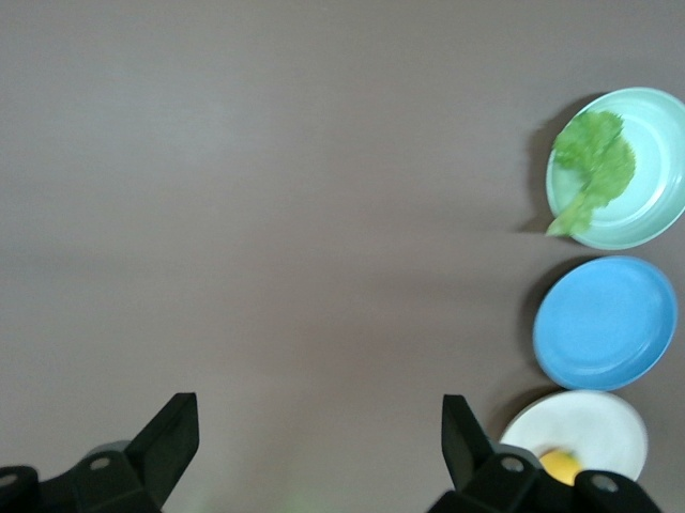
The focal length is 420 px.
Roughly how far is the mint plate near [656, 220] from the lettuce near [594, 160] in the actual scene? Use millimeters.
130 mm
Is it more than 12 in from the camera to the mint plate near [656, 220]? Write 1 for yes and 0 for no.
1
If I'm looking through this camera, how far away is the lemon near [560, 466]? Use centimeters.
About 61.8 cm.
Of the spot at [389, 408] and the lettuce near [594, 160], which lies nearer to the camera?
The closer one is the lettuce near [594, 160].
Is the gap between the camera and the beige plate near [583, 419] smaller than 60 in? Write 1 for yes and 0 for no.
1
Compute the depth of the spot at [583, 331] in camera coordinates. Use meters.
It's roughly 0.583 m from the lens.
